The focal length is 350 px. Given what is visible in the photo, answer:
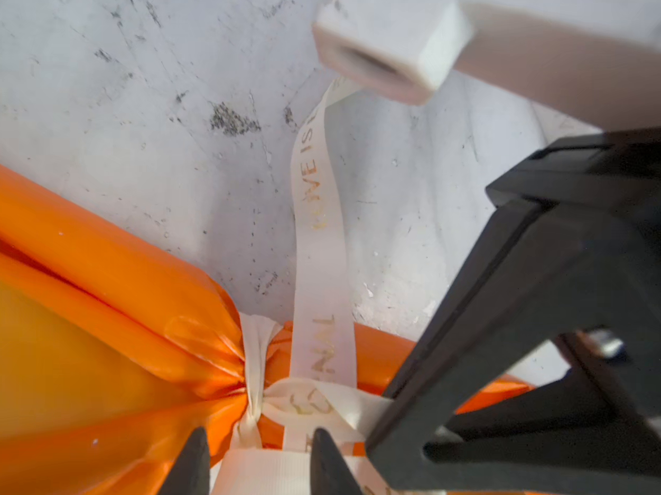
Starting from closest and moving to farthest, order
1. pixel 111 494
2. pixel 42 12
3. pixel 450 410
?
pixel 450 410 < pixel 111 494 < pixel 42 12

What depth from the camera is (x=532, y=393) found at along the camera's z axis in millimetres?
119

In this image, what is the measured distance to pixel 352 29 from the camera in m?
0.07

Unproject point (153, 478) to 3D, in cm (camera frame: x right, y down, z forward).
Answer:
(-7.0, 8.6, 13.1)

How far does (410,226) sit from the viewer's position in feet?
0.73

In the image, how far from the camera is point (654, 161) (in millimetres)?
93

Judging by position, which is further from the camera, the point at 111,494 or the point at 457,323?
the point at 111,494

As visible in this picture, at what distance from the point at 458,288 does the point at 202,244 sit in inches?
4.76

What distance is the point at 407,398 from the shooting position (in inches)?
4.03

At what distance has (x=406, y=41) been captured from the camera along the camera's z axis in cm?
7.4

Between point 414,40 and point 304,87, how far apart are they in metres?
0.14

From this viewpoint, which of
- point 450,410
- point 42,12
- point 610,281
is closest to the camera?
point 610,281

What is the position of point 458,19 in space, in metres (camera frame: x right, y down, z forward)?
(0.024, -0.042, 0.075)

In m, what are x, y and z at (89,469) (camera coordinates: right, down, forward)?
(-0.094, 0.081, 0.124)

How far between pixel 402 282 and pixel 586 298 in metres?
0.14

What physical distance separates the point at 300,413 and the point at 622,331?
89mm

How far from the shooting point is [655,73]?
0.248 ft

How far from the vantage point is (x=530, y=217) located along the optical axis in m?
0.10

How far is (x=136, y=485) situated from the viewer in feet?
0.42

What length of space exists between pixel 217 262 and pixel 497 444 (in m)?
0.13

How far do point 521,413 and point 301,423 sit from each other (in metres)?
0.07

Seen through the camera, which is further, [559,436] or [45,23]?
[45,23]
